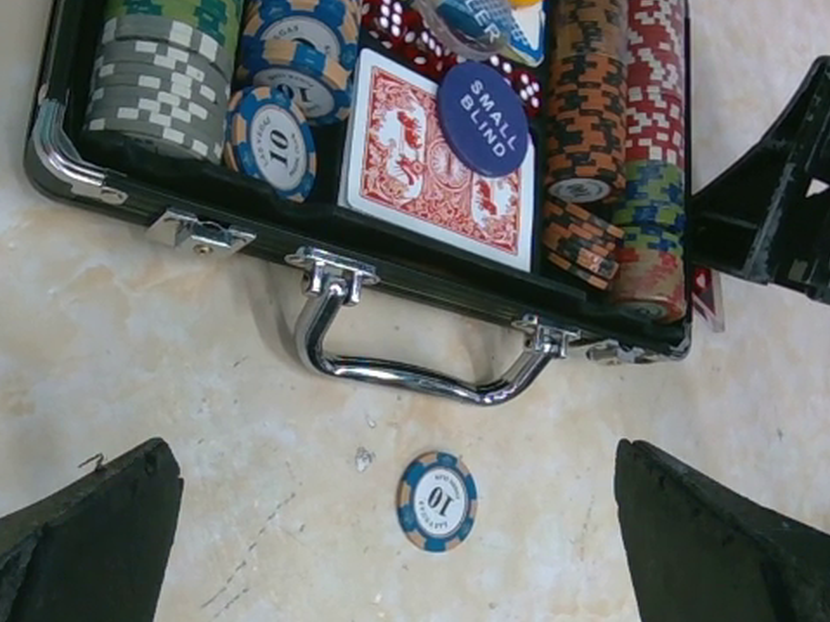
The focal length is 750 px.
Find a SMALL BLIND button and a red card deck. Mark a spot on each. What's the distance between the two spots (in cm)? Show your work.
SMALL BLIND button: pixel (482, 116), depth ≈ 29.8 cm
Red card deck: pixel (435, 161), depth ≈ 28.5 cm
Gap in the image plane ≈ 2.9 cm
Depth gap = 29.8 − 28.5 = 1.3 cm
Straight-line distance = √(gap in the image plane² + depth gap²) = √(2.9² + 1.3²) = 3.2 cm
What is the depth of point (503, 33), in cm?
31.2
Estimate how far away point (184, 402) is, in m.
0.248
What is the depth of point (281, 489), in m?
0.265
